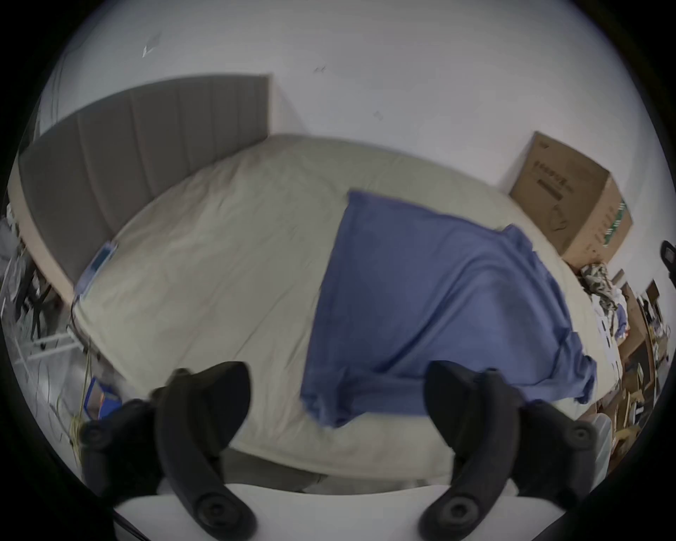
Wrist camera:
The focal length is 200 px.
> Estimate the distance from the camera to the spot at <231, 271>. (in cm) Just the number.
25.8
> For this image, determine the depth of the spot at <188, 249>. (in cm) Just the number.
27.4
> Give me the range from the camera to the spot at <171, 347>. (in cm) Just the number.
17.1
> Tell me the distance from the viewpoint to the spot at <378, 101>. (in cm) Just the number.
75.6
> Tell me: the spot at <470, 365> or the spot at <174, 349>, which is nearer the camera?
spot at <174, 349>
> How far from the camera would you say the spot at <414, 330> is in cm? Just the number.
23.5
